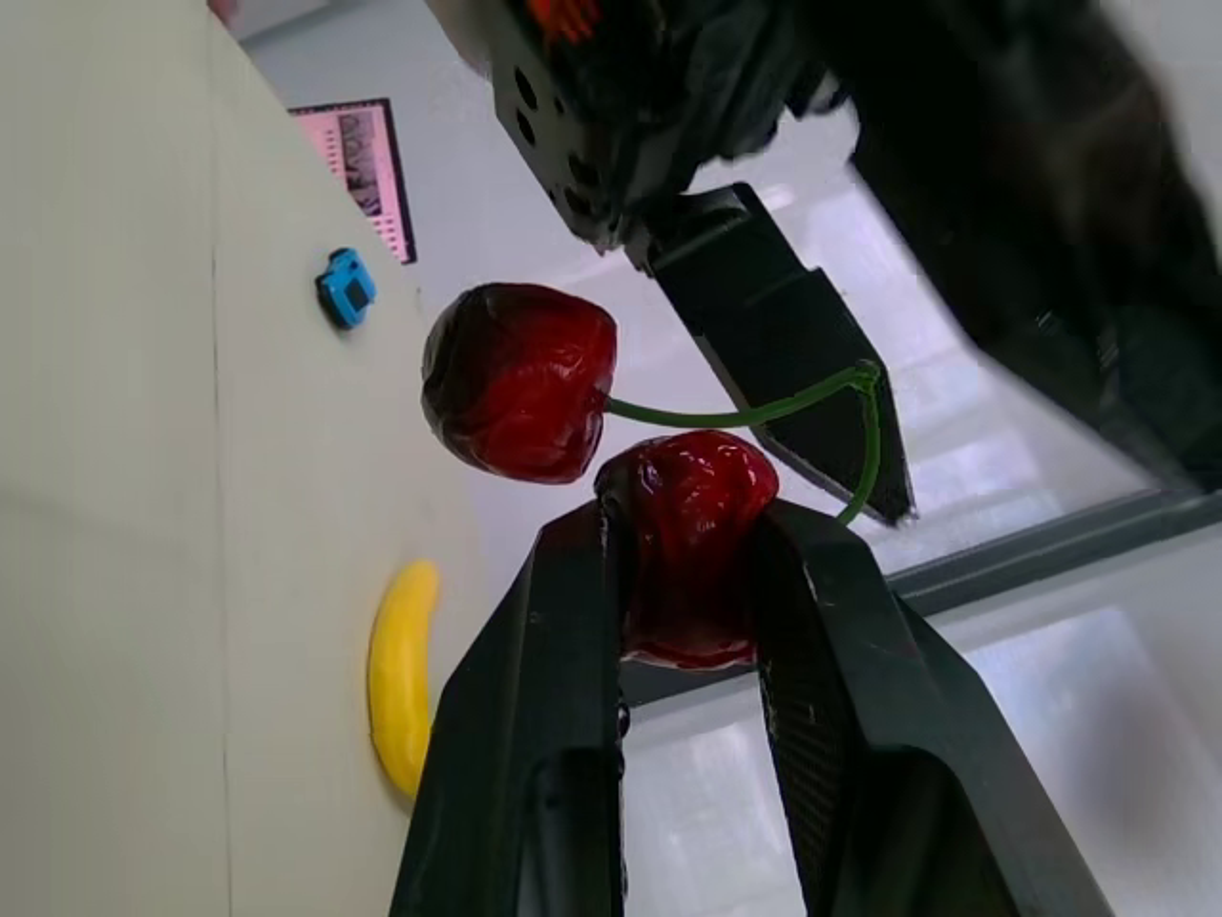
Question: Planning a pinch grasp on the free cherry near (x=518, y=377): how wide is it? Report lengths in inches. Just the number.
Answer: 1.1

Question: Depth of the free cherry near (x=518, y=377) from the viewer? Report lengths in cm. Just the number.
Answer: 10.5

